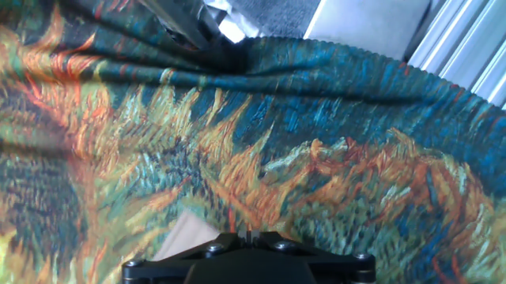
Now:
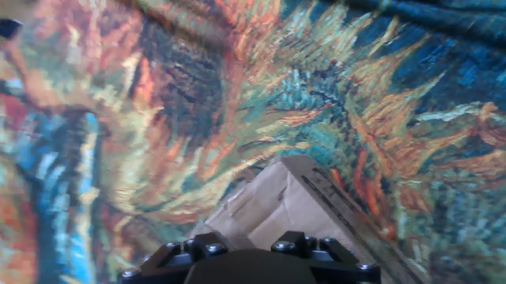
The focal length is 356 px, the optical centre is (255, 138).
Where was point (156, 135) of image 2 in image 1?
[18, 262]
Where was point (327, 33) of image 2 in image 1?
[163, 113]
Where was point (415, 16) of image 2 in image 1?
[232, 86]
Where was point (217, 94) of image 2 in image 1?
[71, 199]
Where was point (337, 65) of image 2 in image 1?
[183, 140]
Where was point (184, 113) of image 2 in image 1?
[42, 230]
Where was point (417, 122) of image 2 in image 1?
[265, 172]
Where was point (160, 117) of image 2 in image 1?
[17, 241]
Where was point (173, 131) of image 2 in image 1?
[36, 252]
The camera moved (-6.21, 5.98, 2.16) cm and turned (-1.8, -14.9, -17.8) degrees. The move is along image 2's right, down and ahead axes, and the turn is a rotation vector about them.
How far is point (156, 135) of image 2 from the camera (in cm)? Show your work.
In image 1: (18, 262)
Lens distortion: small
Without the rotation = (18, 262) rotated by (1.8, 14.9, 17.8) degrees = (114, 180)
Parallax in y = 180 - 135 = 45 px
Pixels from centre = 180 - 138 = 42 px
Depth = (focal length · move down - pixels from centre · move ahead) / parallax = (356 · 5.98 - 42 · 2.16) / 45 = (2128.88 - 90.72) / 45 = 2038.16 / 45 = 45.3 cm
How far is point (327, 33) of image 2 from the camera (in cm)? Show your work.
In image 1: (163, 113)
Lens distortion: small
Without the rotation = (163, 113) rotated by (1.8, 14.9, 17.8) degrees = (269, 91)
Parallax in x = 269 - 327 = -58 px
Pixels from centre = 269 - 255 = 14 px
Depth = (focal length · move right - pixels from centre · move ahead) / parallax = (356 · (-6.21) - 14 · 2.16) / (-58) = (-2210.76 - 30.24) / (-58) = -2241 / (-58) = 38.6 cm
